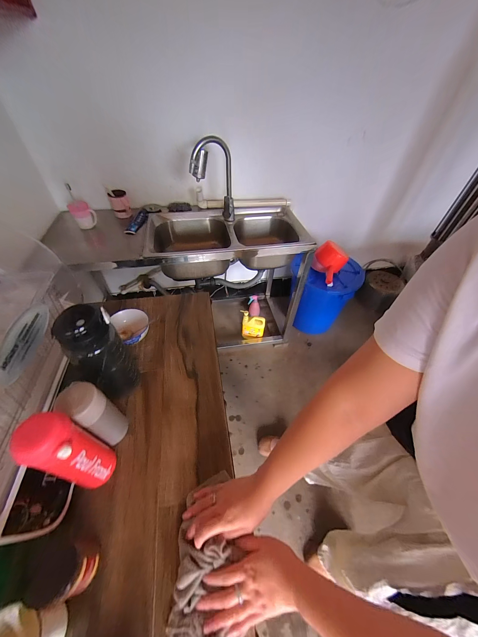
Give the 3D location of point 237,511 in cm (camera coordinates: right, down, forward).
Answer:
(-0.3, 32.6, 38.8)

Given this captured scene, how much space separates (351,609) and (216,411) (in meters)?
0.368

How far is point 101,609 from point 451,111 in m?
2.072

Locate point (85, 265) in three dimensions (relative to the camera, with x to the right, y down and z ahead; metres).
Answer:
(-0.603, -0.207, 0.906)

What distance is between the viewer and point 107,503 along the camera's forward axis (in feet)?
1.489

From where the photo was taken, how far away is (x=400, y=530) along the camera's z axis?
0.449m

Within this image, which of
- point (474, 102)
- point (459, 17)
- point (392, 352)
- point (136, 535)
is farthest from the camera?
point (474, 102)

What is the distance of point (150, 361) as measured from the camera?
2.126ft

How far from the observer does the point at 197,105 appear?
0.830 metres

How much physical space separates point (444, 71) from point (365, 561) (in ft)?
6.055

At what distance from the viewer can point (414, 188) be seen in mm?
1454

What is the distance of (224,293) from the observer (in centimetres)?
175.0

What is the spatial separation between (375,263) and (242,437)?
162.1 centimetres

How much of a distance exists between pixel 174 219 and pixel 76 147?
1.564 ft

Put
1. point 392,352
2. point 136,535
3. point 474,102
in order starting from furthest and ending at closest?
point 474,102 > point 136,535 > point 392,352

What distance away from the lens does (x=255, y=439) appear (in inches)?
47.53

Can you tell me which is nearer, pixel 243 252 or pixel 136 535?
pixel 136 535

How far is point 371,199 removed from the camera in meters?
1.519

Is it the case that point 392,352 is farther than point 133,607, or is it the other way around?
point 133,607

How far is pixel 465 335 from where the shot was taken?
206 mm

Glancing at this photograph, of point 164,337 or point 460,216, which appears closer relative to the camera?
point 164,337

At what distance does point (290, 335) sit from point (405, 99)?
1.321 m

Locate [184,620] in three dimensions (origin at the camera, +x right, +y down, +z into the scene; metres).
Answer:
(-0.082, 0.456, 0.348)
